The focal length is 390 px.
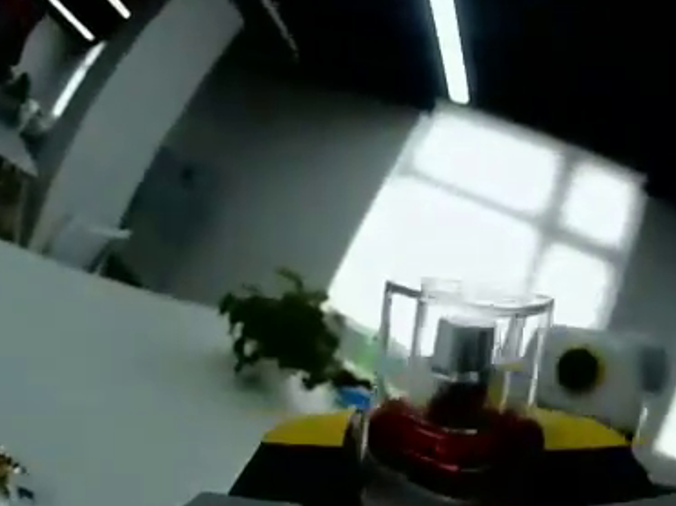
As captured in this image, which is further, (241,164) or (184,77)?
(241,164)

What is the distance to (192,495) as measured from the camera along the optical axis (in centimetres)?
46.8

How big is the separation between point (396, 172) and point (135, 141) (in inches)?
80.21

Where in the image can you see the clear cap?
(465,332)

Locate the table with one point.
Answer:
(51, 370)

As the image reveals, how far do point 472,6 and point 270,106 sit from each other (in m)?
1.981

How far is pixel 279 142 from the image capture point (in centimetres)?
316.0

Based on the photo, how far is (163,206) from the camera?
3.457m

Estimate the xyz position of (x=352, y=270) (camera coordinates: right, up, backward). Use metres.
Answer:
(0.099, -0.118, -2.677)

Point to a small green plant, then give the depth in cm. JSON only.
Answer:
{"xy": [286, 328], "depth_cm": 102.9}

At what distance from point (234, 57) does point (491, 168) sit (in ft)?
9.602

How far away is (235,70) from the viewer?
3605 mm

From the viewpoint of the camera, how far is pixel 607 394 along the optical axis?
0.144m

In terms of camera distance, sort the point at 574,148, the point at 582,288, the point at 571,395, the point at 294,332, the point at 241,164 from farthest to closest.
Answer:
the point at 241,164 → the point at 574,148 → the point at 582,288 → the point at 294,332 → the point at 571,395

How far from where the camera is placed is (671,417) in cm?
160.9

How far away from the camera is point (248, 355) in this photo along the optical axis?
3.383 ft

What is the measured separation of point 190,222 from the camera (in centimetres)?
328.5

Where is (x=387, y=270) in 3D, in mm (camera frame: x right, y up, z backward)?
(328, -115, -2591)

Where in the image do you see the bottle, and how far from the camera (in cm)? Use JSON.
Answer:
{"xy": [447, 503], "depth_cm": 8.3}

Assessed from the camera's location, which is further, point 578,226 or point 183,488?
point 578,226

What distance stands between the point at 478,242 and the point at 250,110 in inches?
92.66
